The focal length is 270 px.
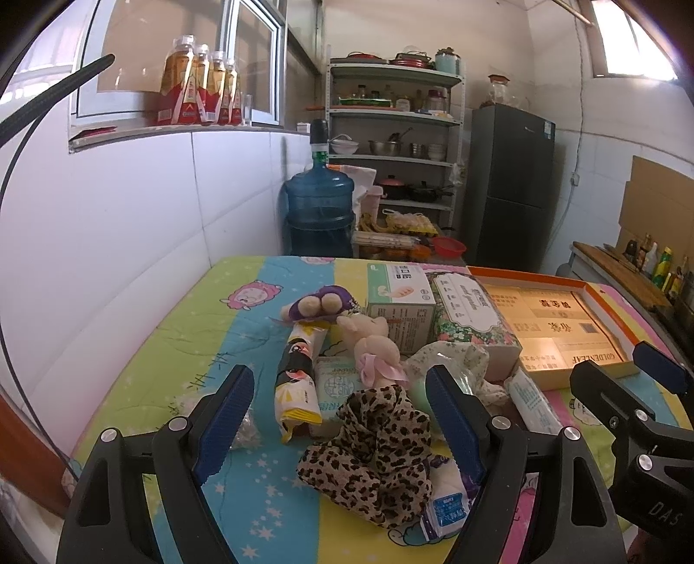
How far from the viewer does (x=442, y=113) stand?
1581 millimetres

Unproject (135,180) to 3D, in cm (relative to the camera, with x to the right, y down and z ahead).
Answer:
(-28.1, -15.8, 25.7)

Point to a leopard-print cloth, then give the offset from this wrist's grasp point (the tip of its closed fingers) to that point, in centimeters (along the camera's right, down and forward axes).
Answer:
(372,455), offset (2.1, 7.4, 3.0)

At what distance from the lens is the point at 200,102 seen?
1.122ft

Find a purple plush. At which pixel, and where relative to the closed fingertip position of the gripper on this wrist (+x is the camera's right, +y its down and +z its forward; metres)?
(316, 301), offset (-0.023, -0.031, 0.108)

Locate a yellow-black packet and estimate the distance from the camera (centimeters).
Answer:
(295, 382), 19.6 centimeters

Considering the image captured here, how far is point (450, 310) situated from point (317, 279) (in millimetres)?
229

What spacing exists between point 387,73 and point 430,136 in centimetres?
66.6

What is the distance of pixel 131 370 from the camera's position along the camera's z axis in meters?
0.242

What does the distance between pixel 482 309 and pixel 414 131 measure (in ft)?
7.175

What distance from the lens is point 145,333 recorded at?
30.2 cm

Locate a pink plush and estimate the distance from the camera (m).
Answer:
[372,347], 0.205 m

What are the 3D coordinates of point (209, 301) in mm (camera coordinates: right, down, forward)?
(-200, 7, 369)

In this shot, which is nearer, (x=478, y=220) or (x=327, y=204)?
(x=327, y=204)

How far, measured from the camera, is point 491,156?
1481mm

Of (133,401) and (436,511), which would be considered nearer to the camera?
(436,511)

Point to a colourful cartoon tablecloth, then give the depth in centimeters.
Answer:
(243, 485), 15.7 centimeters

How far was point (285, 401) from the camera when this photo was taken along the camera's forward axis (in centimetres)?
18.1

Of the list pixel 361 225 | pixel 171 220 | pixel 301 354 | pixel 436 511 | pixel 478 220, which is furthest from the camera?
pixel 478 220

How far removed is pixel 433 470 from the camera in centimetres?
14.9

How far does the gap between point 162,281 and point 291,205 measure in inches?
28.31

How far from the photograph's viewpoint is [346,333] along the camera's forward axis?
0.225m
